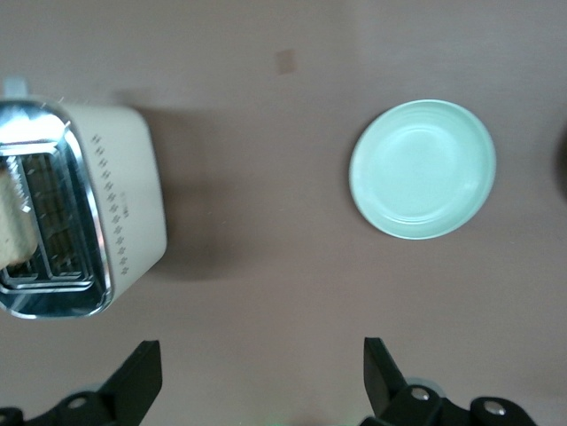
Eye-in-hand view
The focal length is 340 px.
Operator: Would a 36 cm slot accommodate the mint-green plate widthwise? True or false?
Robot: True.
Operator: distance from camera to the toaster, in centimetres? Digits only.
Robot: 35.2
